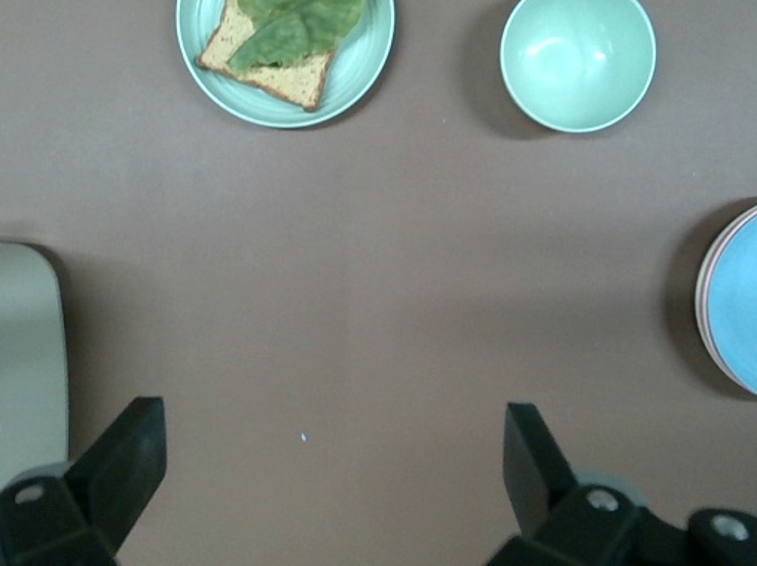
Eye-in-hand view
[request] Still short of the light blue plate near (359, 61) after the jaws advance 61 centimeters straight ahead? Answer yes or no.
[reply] No
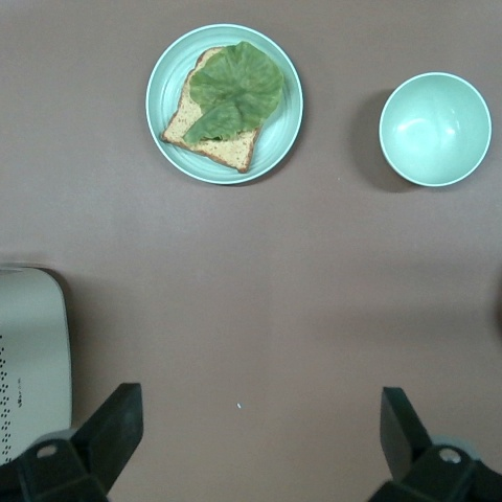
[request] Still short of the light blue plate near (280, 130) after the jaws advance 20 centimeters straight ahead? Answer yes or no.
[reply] Yes
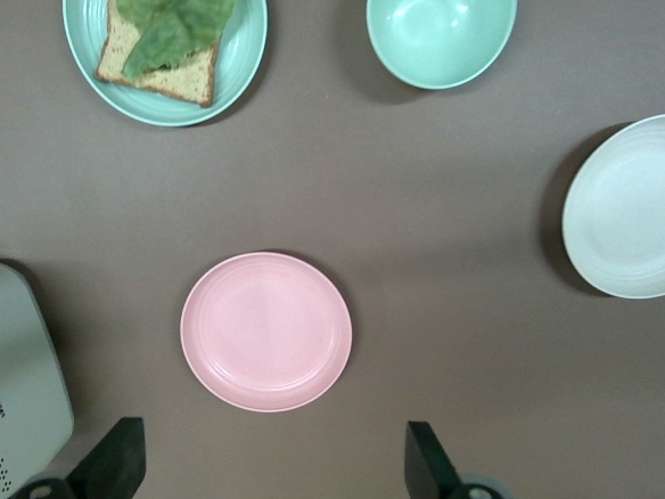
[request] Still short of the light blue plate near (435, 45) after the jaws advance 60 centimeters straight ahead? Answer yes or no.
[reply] No
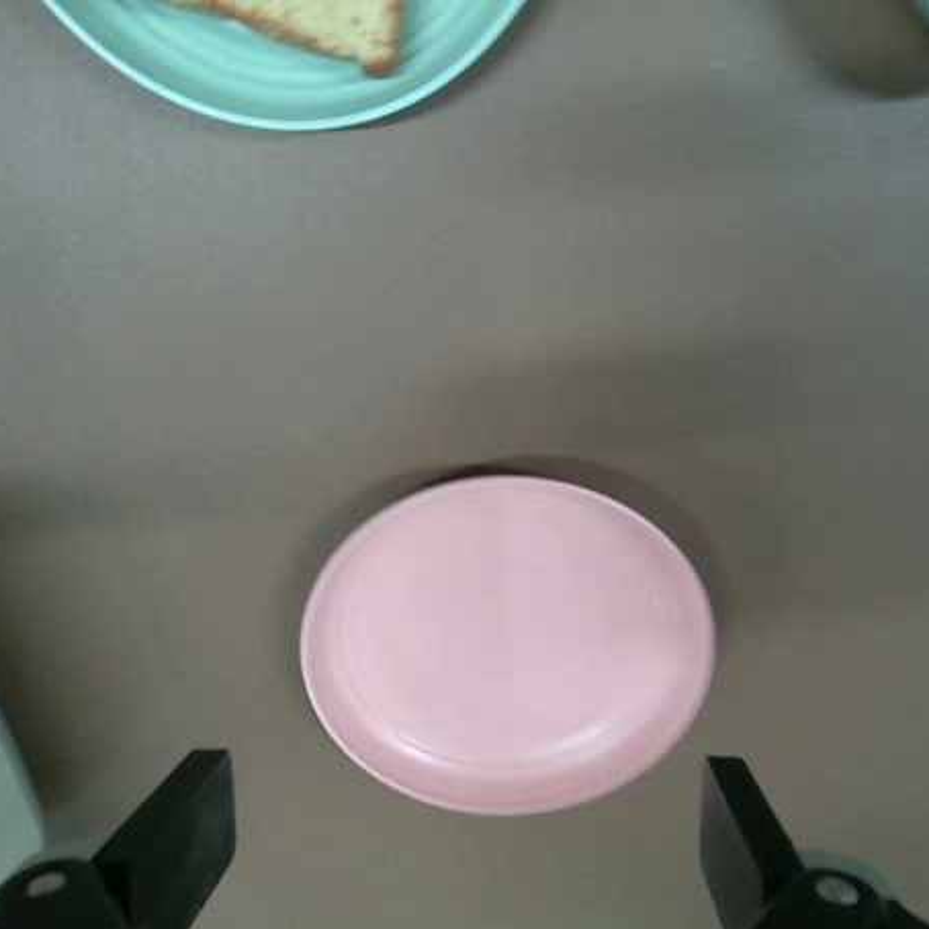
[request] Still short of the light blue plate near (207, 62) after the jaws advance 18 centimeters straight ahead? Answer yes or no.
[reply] No
